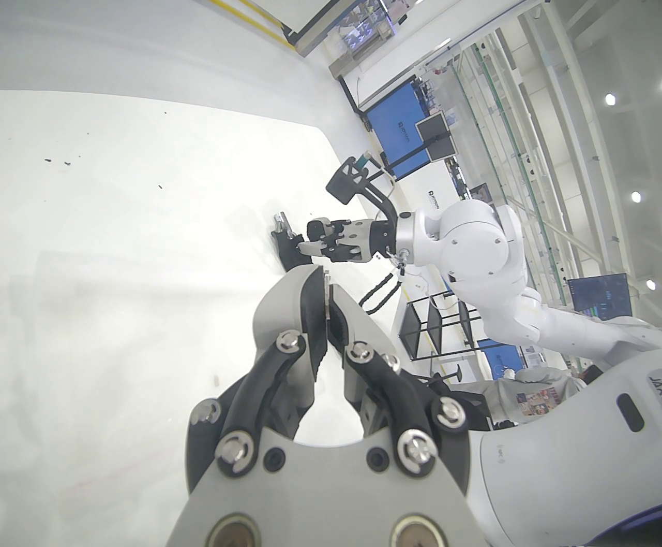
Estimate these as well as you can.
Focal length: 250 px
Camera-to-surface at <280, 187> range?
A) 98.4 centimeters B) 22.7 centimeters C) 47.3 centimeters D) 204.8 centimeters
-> C
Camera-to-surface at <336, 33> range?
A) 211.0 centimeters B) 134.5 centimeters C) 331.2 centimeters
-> C
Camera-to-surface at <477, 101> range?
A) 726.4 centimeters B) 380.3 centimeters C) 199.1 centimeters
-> B
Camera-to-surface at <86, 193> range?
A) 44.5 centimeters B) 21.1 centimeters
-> B
